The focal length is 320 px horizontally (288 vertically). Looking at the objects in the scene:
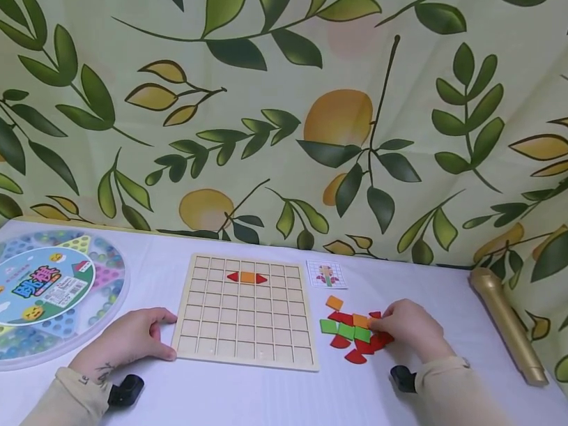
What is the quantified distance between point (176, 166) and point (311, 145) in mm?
242

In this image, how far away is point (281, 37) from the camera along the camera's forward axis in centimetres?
42.1

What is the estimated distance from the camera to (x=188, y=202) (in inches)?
24.38

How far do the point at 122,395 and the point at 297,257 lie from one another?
15.93 inches

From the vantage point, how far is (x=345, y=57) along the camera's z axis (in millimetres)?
443

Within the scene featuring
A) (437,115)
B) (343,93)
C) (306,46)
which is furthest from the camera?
(437,115)

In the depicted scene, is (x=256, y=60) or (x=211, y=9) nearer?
(x=211, y=9)

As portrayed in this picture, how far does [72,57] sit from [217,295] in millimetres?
471

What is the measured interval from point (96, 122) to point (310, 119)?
34.5cm

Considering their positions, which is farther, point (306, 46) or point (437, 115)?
point (437, 115)

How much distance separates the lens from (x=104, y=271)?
0.534 m

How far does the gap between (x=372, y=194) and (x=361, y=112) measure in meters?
0.187

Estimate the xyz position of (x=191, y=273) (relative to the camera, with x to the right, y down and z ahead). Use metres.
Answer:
(-0.173, 0.126, 0.592)

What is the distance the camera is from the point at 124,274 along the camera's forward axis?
0.541 metres

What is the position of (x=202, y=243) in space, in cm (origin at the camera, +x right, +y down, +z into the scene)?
(-17.1, 7.2, 66.4)

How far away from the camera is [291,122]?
513 millimetres

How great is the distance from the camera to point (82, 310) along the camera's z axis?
470 mm

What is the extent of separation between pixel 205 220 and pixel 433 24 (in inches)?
19.56

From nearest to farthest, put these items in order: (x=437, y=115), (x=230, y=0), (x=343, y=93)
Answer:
(x=230, y=0)
(x=343, y=93)
(x=437, y=115)

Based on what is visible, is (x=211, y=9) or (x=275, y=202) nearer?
(x=211, y=9)

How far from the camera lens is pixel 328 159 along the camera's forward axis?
543 millimetres

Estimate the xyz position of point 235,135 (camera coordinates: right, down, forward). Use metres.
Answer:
(-0.081, -0.141, 0.523)

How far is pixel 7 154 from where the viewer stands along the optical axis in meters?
0.516
